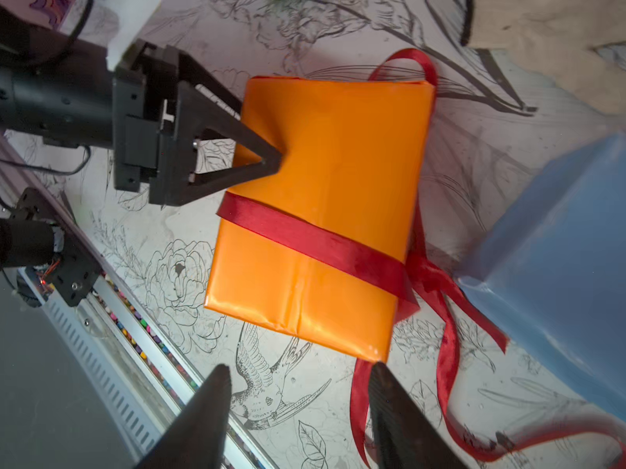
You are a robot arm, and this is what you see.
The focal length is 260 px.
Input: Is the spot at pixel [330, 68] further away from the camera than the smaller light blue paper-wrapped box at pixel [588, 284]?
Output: Yes.
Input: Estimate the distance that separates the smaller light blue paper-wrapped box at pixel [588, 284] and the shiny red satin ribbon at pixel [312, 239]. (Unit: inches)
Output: 6.9 in.
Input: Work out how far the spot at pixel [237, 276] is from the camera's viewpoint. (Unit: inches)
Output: 7.6 in.
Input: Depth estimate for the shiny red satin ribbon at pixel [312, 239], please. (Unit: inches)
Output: 7.1 in.
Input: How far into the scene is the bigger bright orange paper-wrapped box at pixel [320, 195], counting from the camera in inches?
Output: 7.3 in.
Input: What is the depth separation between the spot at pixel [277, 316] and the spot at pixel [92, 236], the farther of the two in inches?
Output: 7.5 in.
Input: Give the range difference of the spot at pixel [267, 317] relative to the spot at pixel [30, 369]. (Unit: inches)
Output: -7.7 in.
